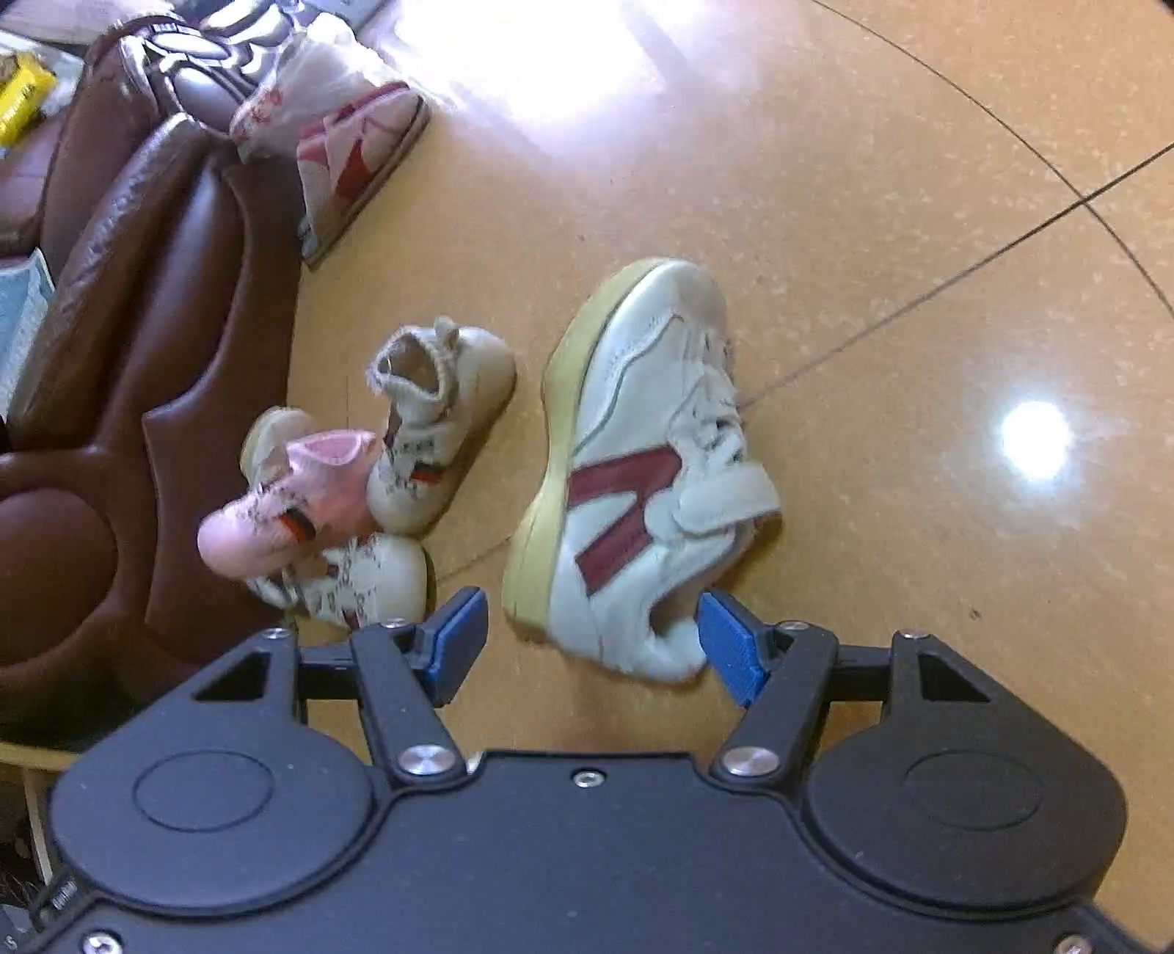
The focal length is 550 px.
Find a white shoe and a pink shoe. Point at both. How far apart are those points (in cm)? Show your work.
White shoe: pixel (650, 498), depth: about 16.3 cm
Pink shoe: pixel (299, 514), depth: about 28.8 cm
Difference in the image plane: about 18.9 cm
Depth difference = 28.8 - 16.3 = 12.5 cm
Distance = sqrt(difference in the image plane^2 + depth difference^2) = sqrt(18.9^2 + 12.5^2) = 22.7 cm
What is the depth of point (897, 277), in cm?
18.5
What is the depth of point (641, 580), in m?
0.162
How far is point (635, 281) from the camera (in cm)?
15.9
